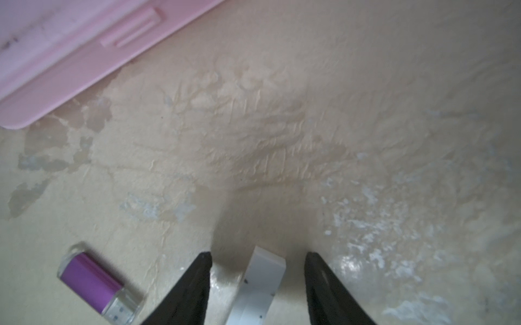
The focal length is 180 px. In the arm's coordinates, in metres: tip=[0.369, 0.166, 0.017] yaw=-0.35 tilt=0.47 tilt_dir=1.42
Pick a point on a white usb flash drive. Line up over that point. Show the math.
White usb flash drive: at (262, 281)
Going straight down, the gripper lands at: (258, 265)
Error right in the image ≈ 0.002 m
Error up in the image ≈ -0.008 m
Image right, in the arm's axes = (cos(yaw), sin(yaw)) = (cos(-0.35), sin(-0.35)) = (0.939, -0.343)
Image up, in the arm's axes = (-sin(yaw), cos(yaw)) = (0.343, 0.939)
Move = error right · image right + error up · image up = 0.002 · (0.939, -0.343) + (-0.008) · (0.343, 0.939) = (-0.001, -0.008) m
New position = tip + move = (0.369, 0.166) + (-0.001, -0.008) = (0.368, 0.158) m
Length of the move = √((-0.001)² + (-0.008)²) = 0.008 m
Already lined up (within 0.02 m)? 0.008 < 0.02, so yes
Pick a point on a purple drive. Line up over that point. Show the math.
Purple drive: at (93, 283)
Going straight down, the gripper lands at: (258, 265)
Error right in the image ≈ -0.094 m
Error up in the image ≈ -0.015 m
Image right, in the arm's axes = (cos(yaw), sin(yaw)) = (cos(-0.35), sin(-0.35)) = (0.939, -0.343)
Image up, in the arm's axes = (-sin(yaw), cos(yaw)) = (0.343, 0.939)
Move = error right · image right + error up · image up = -0.094 · (0.939, -0.343) + (-0.015) · (0.343, 0.939) = (-0.093, 0.018) m
New position = tip + move = (0.369, 0.166) + (-0.093, 0.018) = (0.276, 0.184) m
Length of the move = √((-0.093)² + 0.018²) = 0.095 m
Already lined up (within 0.02 m)? 0.095 ≥ 0.02, so no
